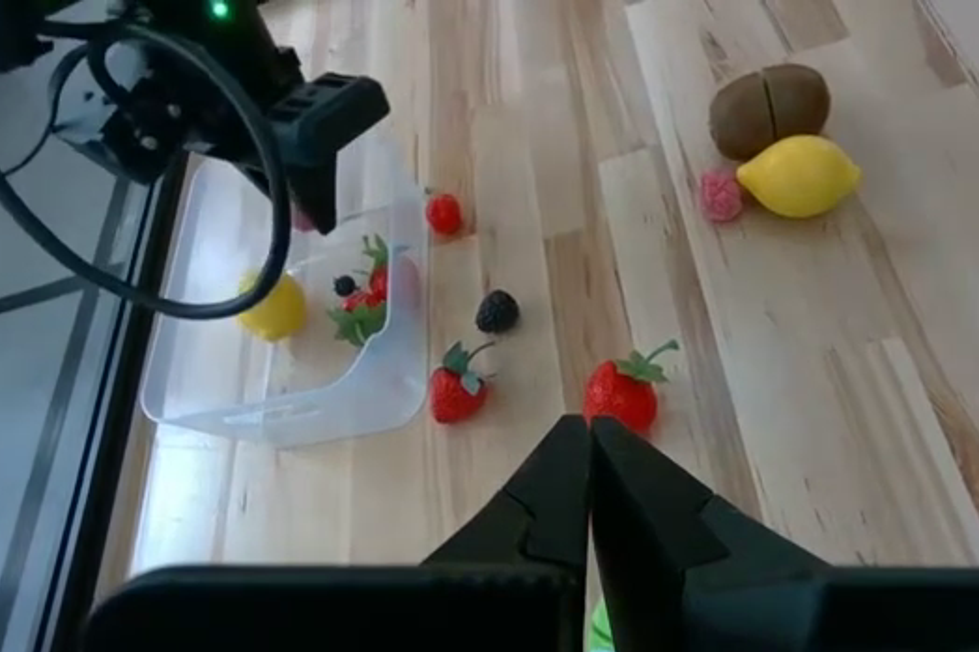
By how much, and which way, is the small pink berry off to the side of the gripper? Right 8.9 cm.
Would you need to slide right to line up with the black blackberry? No.
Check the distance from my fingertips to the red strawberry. About 23.2 cm.
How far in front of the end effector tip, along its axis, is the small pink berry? About 25.2 cm.
